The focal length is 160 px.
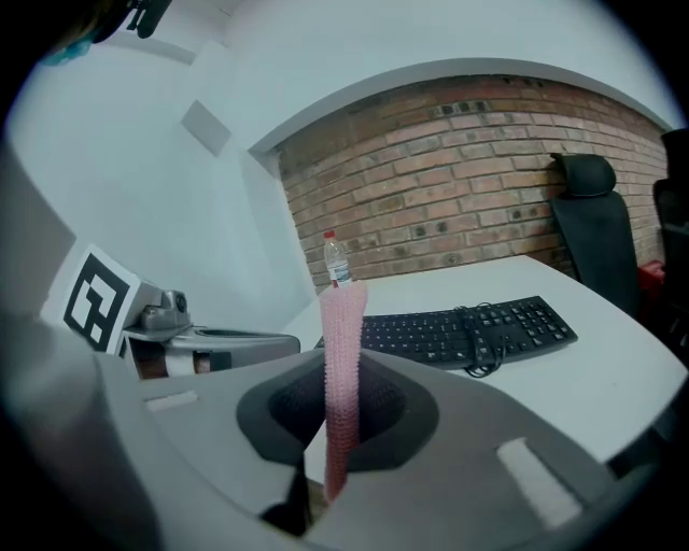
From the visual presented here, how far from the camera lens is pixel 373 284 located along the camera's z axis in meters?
0.60

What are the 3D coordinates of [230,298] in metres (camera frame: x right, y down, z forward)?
(-0.368, 0.085, 0.462)

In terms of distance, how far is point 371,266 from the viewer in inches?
25.53

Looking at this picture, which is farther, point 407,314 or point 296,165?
point 296,165

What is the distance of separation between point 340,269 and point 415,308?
0.742 ft

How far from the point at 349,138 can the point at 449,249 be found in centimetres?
56.0

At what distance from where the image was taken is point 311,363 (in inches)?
3.05

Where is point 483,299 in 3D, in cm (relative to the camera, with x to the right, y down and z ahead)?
(31.9, 6.3, 30.3)

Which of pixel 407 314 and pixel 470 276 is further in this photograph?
pixel 470 276

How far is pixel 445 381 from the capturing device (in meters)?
0.06

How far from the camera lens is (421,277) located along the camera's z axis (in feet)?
1.76

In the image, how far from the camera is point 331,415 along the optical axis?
2.99 inches

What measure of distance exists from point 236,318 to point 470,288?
0.70 m

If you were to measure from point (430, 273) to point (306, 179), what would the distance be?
627 millimetres

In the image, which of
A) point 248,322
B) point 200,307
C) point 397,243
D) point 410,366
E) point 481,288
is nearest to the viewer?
point 410,366

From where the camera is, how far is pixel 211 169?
19.80 inches

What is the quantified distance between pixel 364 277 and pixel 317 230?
0.29m

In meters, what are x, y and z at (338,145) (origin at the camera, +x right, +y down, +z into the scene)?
(-0.023, -0.496, 0.543)

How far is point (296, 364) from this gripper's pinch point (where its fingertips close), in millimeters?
38

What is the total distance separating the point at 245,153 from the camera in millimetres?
522

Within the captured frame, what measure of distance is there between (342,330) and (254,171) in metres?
0.75

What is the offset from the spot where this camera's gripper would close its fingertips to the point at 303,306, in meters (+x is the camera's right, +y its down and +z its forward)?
(-0.181, 0.101, 0.612)

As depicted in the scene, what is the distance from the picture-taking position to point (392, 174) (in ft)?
1.69

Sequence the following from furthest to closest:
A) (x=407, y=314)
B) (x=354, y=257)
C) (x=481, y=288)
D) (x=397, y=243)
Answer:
(x=354, y=257) → (x=397, y=243) → (x=481, y=288) → (x=407, y=314)

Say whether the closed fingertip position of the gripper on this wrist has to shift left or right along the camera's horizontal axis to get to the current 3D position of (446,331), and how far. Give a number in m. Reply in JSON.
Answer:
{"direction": "right", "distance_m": 0.171}

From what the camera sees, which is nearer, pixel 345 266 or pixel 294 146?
pixel 345 266

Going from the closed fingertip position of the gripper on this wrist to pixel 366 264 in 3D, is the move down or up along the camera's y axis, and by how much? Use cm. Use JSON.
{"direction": "up", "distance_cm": 8.6}
